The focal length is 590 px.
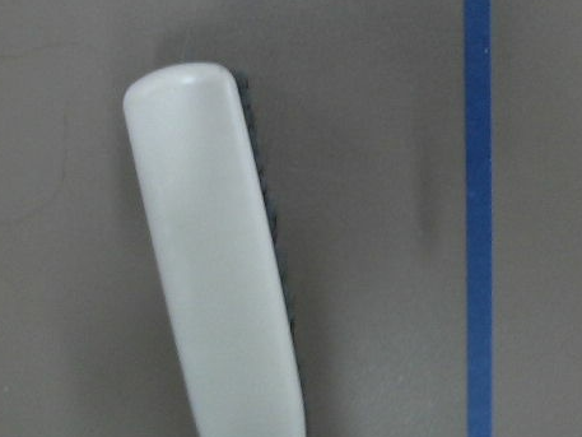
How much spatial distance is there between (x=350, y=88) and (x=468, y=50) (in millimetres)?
47

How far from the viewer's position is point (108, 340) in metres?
0.26

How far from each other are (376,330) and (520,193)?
0.08m

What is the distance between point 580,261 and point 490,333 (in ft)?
0.15

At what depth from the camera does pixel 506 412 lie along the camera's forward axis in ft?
0.82

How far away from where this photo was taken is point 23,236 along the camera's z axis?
0.825ft

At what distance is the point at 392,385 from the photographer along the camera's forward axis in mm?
251

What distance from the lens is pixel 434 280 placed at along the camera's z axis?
24.4cm

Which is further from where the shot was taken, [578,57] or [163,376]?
[163,376]

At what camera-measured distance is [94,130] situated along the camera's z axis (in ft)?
0.80

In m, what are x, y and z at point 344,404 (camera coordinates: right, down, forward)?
(0.023, 0.079, 0.254)

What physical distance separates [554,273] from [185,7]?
0.18 meters

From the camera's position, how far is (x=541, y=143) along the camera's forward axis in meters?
0.23

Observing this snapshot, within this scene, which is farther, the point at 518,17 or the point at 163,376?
the point at 163,376

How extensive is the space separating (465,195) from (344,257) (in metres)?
0.05

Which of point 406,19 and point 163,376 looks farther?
point 163,376

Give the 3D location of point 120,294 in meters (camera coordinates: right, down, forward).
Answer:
(-0.074, 0.033, 0.253)

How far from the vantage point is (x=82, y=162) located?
245 mm

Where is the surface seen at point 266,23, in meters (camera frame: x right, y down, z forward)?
(-0.010, -0.078, 0.233)

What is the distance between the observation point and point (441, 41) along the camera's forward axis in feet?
0.76

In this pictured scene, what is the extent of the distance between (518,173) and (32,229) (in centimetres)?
20.4
